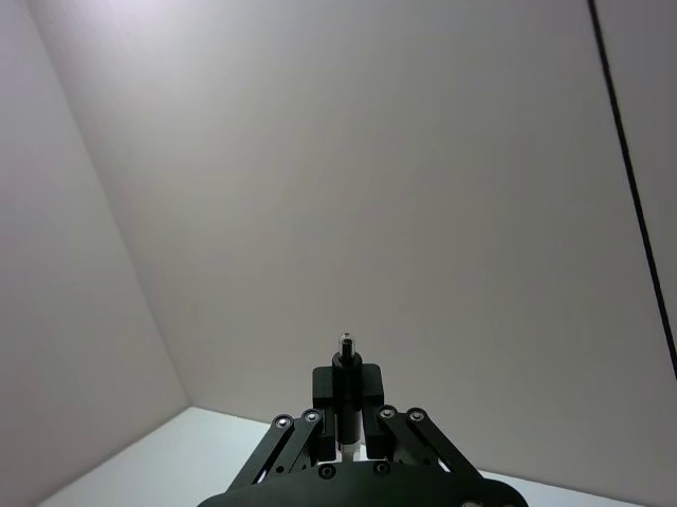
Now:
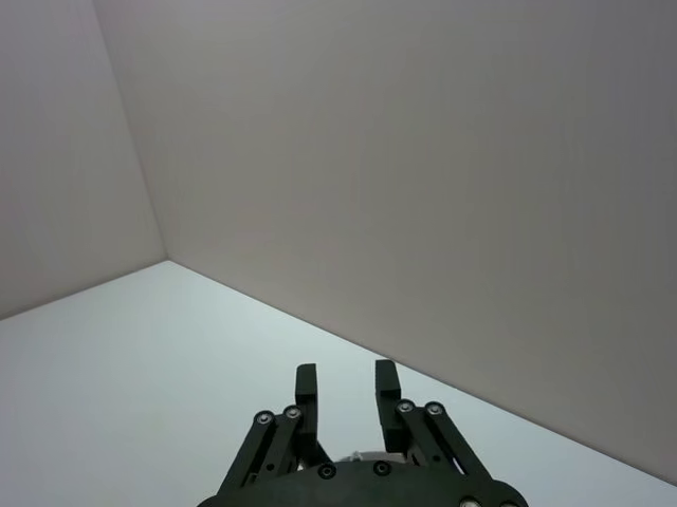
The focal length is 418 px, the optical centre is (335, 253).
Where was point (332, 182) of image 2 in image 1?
[323, 312]
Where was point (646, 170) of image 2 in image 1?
[531, 269]
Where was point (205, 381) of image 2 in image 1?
out of view
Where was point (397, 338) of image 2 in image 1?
hidden
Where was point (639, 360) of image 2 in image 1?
[584, 405]
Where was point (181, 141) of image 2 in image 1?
[192, 298]
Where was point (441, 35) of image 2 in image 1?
[376, 201]
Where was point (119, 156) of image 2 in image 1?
[139, 321]
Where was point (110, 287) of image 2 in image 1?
[142, 443]
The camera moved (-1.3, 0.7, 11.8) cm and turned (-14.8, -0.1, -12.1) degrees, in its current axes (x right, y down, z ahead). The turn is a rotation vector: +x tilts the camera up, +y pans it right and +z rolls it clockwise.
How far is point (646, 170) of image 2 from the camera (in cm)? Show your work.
In image 1: (531, 269)
Lens distortion: small
Corrected for the turn = (531, 269) rotated by (14.8, 0.1, 12.1) degrees = (538, 202)
Shift in x = 538 - 646 = -108 px
Pixels from centre = 538 - 335 = 203 px
Depth = (focal length * move right - pixels from centre * move ahead) / shift = (418 * (-1.3) - 203 * 11.8) / (-108) = (-543.4 - 2395.4) / (-108) = -2938.8 / (-108) = 27.2 cm
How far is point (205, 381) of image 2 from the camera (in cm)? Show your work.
In image 1: out of view, so can't triangulate
Estimated depth ≈ 52.1 cm
